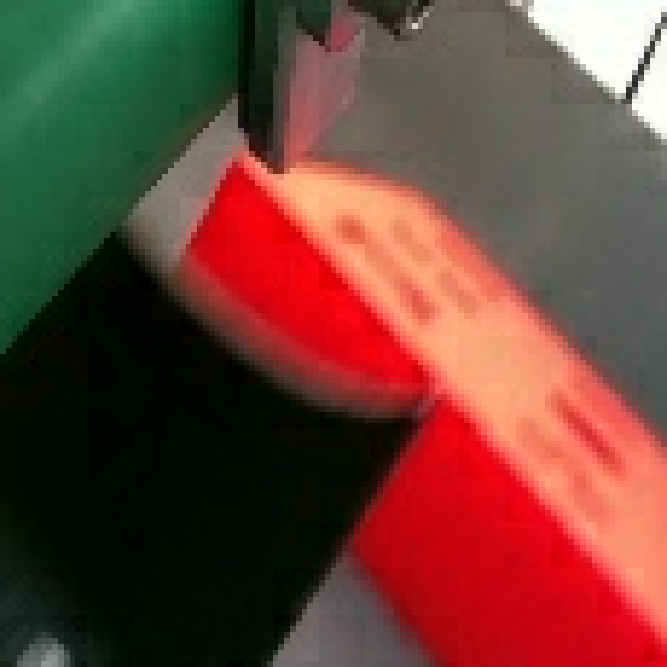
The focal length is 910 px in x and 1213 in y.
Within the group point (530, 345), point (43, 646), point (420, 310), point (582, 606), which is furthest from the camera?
point (530, 345)

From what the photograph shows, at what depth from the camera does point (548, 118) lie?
0.574 m

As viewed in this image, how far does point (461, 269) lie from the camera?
42.9cm

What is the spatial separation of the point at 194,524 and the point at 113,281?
37mm

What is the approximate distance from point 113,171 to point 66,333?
0.059m

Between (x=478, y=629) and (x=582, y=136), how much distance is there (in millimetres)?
348

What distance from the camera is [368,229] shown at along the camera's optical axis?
352 mm

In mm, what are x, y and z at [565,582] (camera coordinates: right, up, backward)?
(61, -50, -268)

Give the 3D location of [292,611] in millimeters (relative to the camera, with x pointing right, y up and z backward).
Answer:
(-7, -35, -159)

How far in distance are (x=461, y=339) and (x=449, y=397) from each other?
0.183ft

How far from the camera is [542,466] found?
28.9cm

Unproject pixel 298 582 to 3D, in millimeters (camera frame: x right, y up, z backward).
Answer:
(-6, -31, -157)

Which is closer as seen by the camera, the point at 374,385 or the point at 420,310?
the point at 374,385

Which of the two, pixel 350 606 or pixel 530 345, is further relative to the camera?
pixel 530 345

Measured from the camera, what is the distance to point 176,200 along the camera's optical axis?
1.302 feet

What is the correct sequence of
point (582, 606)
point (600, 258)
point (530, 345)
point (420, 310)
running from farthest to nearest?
1. point (600, 258)
2. point (530, 345)
3. point (420, 310)
4. point (582, 606)

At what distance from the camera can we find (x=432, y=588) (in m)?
0.280

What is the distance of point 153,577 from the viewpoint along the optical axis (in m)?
0.165

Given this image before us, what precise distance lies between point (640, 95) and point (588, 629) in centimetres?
42.4

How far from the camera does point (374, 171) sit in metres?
0.590

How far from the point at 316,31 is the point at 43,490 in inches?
3.58

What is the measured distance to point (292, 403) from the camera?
0.509 feet

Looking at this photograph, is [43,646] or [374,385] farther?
[374,385]
